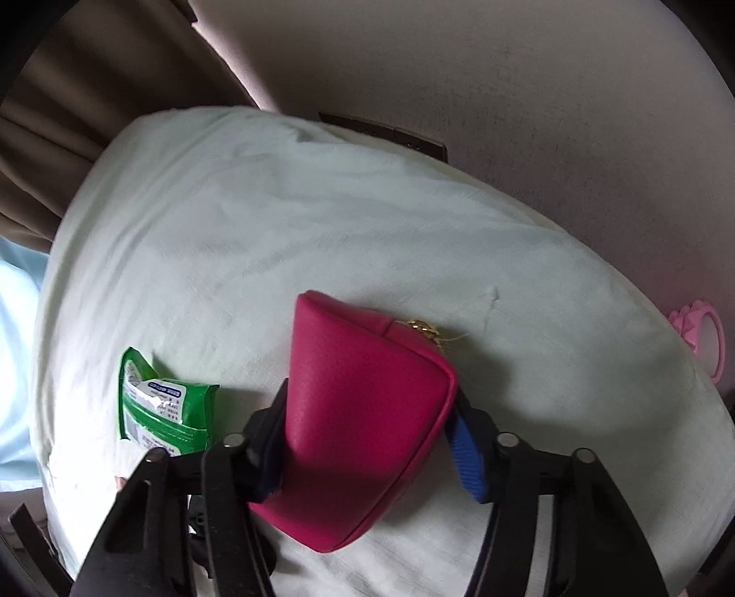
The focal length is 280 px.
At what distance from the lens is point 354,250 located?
0.526 feet

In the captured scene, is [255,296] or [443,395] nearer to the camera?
[443,395]

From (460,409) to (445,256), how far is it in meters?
0.084

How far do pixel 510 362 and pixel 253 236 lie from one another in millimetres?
182

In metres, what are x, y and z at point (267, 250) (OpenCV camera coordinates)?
(-0.068, -0.043, 0.179)

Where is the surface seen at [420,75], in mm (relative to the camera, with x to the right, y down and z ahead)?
(62, -284, 241)

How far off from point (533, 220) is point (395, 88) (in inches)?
11.36

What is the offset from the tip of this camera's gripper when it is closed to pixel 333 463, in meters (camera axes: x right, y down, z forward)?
(-0.013, 0.013, -0.045)

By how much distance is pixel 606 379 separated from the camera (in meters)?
0.113

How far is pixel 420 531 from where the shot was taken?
0.121 metres

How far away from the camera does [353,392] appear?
86mm

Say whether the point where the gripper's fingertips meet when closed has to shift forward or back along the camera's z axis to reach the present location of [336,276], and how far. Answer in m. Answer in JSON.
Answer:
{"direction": "forward", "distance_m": 0.031}

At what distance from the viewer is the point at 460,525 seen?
117mm

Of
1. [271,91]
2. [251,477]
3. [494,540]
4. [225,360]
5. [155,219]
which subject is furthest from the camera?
[271,91]

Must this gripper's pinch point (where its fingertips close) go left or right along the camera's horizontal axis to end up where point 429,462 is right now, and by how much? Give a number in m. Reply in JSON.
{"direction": "right", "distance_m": 0.030}

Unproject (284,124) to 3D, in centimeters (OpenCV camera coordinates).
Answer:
(-7.7, -17.5, 20.9)

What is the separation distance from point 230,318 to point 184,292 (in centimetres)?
6.2

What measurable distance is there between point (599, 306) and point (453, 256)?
94 mm

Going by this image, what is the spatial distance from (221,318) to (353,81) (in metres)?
0.376

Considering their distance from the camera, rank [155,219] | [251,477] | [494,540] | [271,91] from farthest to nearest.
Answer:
1. [271,91]
2. [155,219]
3. [251,477]
4. [494,540]

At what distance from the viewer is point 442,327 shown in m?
0.142

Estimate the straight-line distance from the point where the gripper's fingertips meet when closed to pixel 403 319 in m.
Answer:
0.042

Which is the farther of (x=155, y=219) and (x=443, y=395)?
(x=155, y=219)

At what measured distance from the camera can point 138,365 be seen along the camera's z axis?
15.4 centimetres

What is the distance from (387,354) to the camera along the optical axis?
0.283ft

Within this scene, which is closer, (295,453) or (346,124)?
(295,453)

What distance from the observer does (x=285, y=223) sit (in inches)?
7.06
